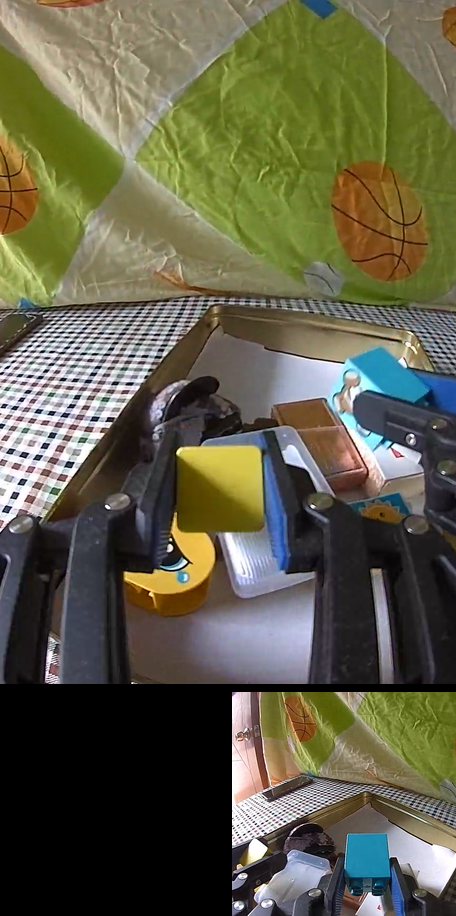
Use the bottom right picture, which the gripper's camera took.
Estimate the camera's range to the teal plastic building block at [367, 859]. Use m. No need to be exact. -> 0.11 meters
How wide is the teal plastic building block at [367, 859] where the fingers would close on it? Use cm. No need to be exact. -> 3 centimeters
